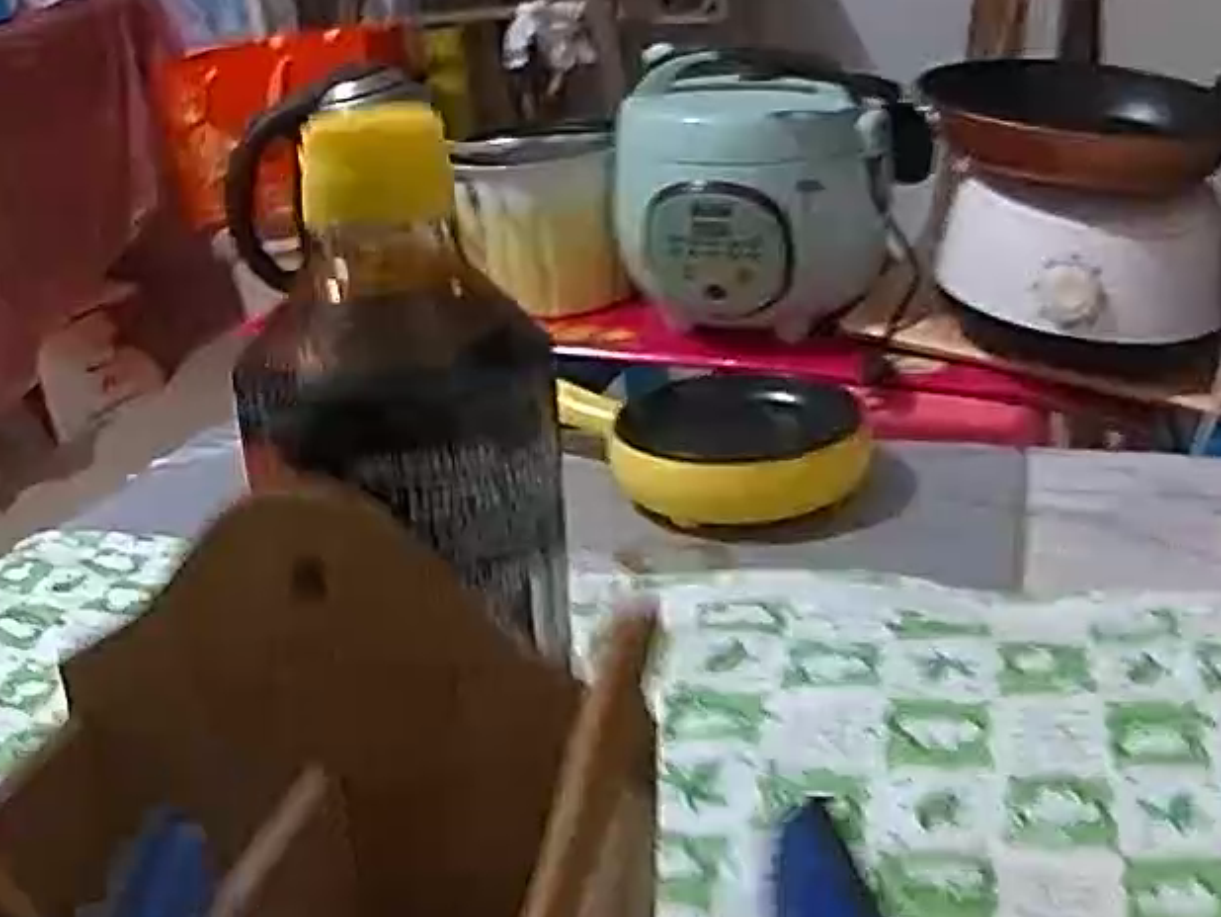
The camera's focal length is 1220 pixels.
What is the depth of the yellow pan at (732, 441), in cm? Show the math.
True size ≈ 15.0 cm
Edges: (605, 449), (872, 449)
Size in pixels = 872 - 605 = 267 px
Distance from the camera = focal length × true size / size in pixels = 1220 × 15.0 / 267 = 68.5 cm
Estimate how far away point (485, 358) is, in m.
0.26
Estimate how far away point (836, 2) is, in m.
2.17
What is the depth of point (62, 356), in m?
2.03
